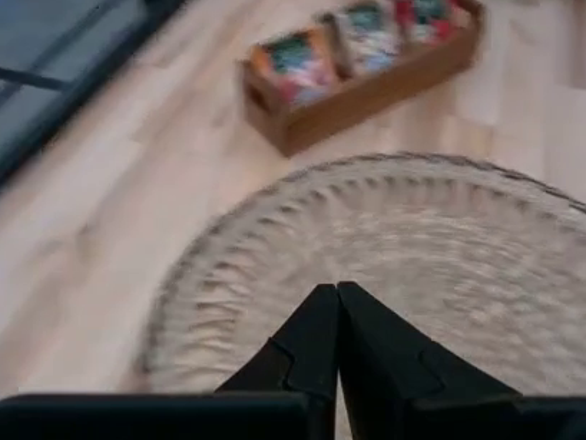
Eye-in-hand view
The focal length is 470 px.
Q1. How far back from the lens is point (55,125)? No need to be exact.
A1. 45cm.

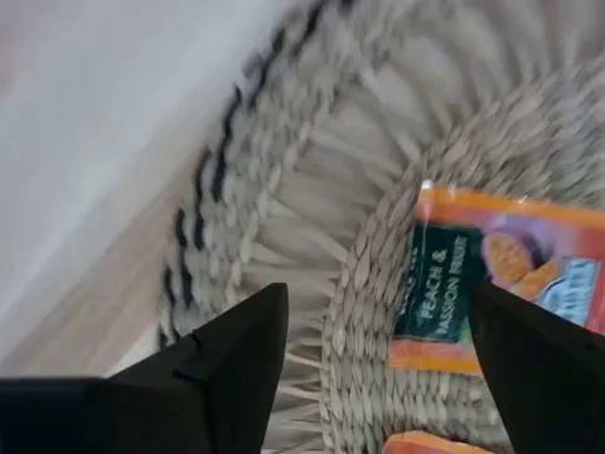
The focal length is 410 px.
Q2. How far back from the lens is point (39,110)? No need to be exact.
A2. 15cm.

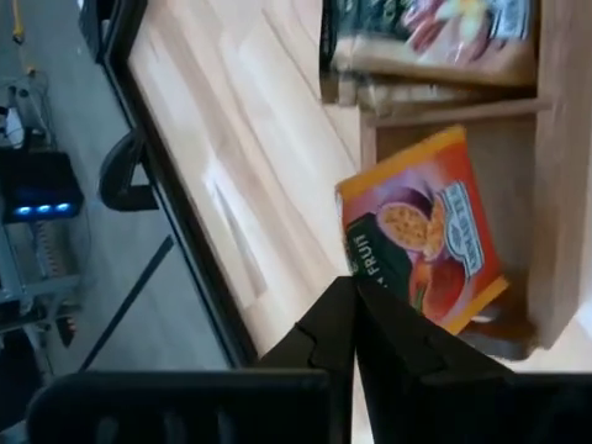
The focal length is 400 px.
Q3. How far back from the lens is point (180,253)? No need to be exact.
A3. 37cm.

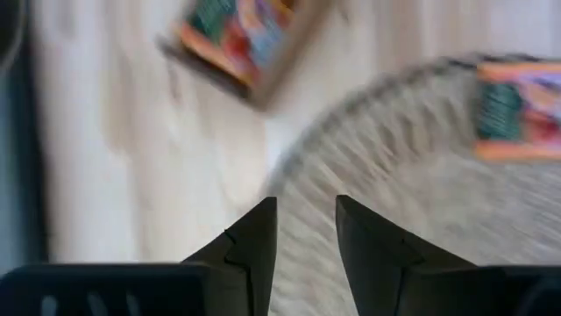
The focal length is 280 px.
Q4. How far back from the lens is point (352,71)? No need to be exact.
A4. 22cm.

